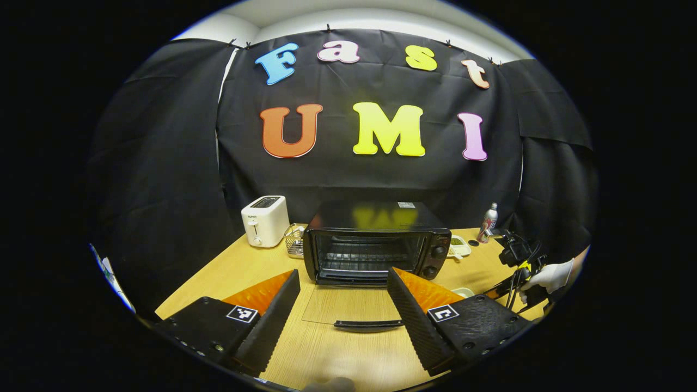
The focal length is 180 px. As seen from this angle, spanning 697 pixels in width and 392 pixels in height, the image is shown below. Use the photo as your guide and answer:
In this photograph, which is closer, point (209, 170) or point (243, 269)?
point (243, 269)

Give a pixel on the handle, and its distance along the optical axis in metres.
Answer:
(367, 325), 0.263 metres

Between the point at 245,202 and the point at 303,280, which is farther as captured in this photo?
the point at 245,202

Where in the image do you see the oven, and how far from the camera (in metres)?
(375,242), 0.543 metres

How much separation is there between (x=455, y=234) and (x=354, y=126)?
0.723m

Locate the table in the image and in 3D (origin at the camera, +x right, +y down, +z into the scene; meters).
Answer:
(234, 271), at (-0.346, 0.252, 0.412)

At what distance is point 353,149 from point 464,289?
0.759 metres

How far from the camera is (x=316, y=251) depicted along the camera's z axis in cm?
39.1

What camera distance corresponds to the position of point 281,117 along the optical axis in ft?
2.365

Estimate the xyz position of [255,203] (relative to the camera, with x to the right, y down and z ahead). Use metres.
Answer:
(-0.348, 0.016, 0.599)

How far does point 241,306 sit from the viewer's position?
0.073m

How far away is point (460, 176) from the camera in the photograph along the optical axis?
0.749 m

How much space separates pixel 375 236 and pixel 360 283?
16.6 cm

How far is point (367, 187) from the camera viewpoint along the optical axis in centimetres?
80.3

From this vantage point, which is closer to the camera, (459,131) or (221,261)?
(221,261)

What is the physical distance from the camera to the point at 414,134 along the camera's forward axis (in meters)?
0.745

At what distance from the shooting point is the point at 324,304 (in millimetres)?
349

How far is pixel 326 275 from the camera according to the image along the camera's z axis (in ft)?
1.342

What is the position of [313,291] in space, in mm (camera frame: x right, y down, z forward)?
(-86, 271, 390)

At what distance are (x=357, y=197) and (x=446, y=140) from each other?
0.561 metres
